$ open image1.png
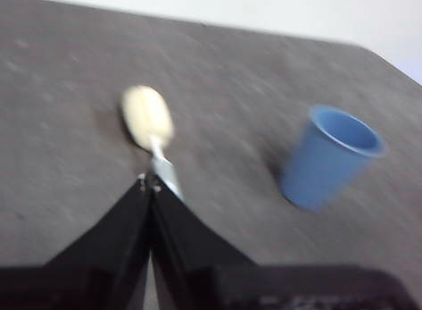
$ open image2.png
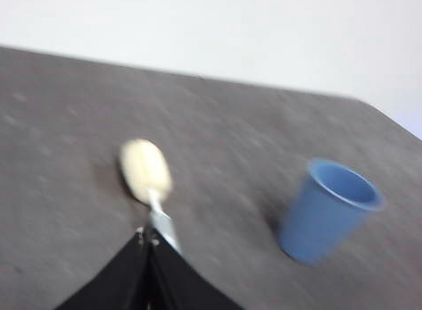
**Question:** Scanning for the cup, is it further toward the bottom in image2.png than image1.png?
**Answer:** yes

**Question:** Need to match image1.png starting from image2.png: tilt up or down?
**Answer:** down

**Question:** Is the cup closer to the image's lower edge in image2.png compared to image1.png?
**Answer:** yes

